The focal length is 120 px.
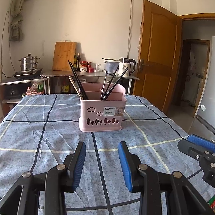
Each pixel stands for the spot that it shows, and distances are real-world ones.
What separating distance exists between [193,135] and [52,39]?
1.88m

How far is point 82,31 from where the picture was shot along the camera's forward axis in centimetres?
145.3

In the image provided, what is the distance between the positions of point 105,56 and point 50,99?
1359mm

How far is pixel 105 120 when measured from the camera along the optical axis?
38.4 cm

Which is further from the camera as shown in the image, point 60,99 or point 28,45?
point 28,45

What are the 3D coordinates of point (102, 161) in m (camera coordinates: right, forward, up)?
(-0.010, 0.268, -0.134)

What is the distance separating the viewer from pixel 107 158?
0.918 feet

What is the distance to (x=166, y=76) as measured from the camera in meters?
1.67

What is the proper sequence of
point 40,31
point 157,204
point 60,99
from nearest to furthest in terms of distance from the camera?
point 157,204 < point 60,99 < point 40,31

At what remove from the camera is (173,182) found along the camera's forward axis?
57mm

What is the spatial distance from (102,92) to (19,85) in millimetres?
1425

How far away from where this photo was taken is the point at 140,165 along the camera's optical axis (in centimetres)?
7.8

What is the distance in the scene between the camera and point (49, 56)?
1.47m

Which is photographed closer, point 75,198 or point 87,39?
point 75,198

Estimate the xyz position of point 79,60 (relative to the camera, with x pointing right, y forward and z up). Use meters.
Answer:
(-0.395, 1.591, 0.701)

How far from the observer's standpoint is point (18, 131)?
308 millimetres

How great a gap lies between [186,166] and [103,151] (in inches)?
9.92

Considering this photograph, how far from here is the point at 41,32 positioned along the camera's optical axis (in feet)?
4.20

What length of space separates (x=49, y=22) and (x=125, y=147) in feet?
6.41

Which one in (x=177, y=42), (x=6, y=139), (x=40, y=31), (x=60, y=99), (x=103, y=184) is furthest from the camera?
(x=177, y=42)

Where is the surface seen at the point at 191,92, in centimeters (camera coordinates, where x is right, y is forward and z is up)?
(273.1, 308.7, 51.9)

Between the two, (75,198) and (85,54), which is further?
(85,54)

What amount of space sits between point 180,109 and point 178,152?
3.02 m
